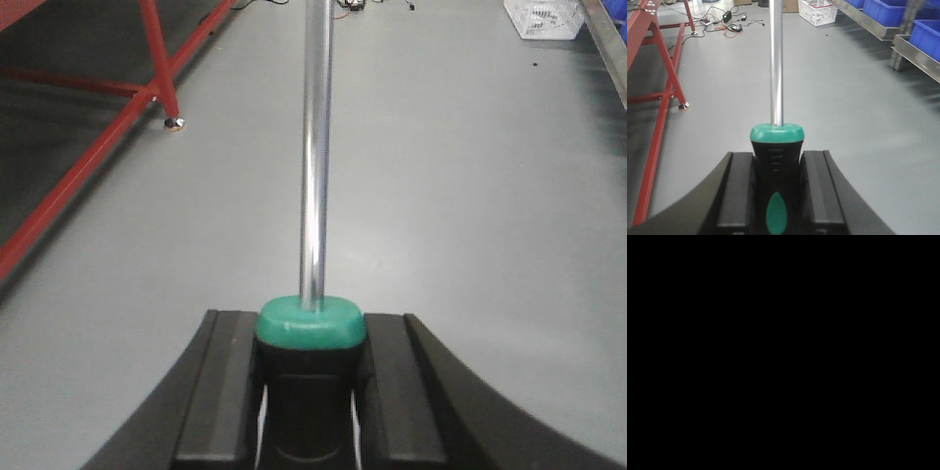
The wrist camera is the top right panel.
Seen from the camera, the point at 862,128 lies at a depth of 63 inches.
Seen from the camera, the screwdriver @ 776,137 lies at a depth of 4 inches.
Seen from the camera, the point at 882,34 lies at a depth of 75 inches.
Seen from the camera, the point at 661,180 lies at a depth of 53 inches.
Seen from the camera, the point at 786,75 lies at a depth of 82 inches.
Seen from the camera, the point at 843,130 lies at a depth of 62 inches.
